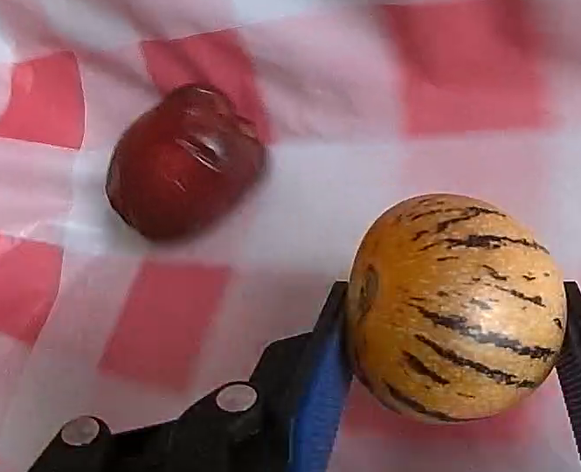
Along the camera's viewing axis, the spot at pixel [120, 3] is 8.7 inches out.
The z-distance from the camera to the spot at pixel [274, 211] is 8.1 inches.
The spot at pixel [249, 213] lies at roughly 8.4 inches from the camera.
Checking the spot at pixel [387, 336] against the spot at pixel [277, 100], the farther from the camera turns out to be the spot at pixel [277, 100].
